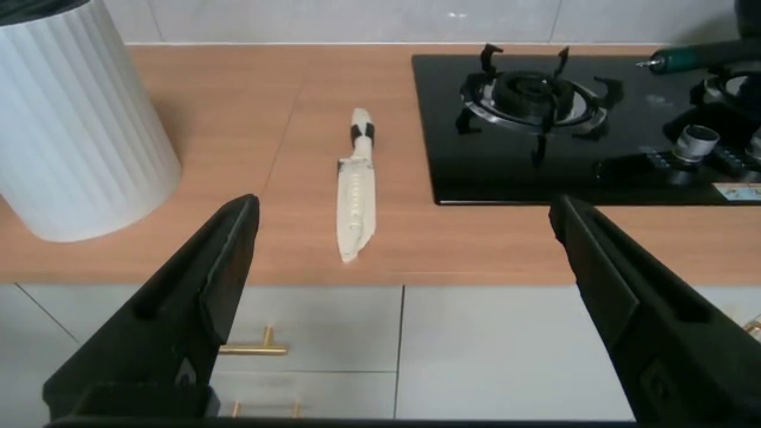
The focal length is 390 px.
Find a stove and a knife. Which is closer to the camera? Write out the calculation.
Stove: pixel (571, 167), depth ≈ 49.0 cm
Knife: pixel (356, 203), depth ≈ 41.6 cm
Comparison: 41.6 < 49.0
Answer: knife
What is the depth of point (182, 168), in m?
0.47
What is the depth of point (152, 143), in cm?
40.8
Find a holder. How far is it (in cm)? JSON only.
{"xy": [77, 119], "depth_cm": 33.3}
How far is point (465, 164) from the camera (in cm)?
48.6
